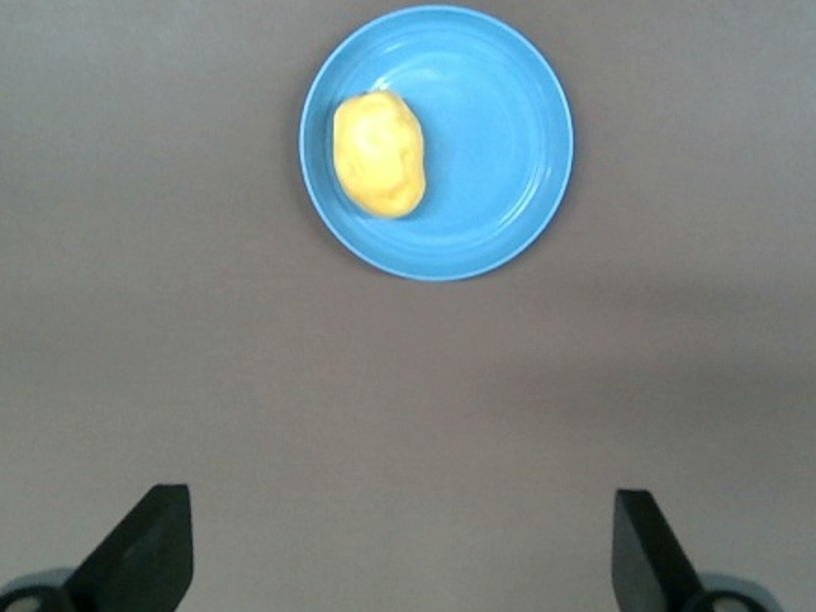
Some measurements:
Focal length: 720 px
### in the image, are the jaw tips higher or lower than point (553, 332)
In the image, the jaw tips appear lower than point (553, 332).

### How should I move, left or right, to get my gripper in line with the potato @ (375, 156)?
Left, judging by the image.

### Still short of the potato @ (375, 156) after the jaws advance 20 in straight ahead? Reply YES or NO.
NO

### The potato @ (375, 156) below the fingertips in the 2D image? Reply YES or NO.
NO.

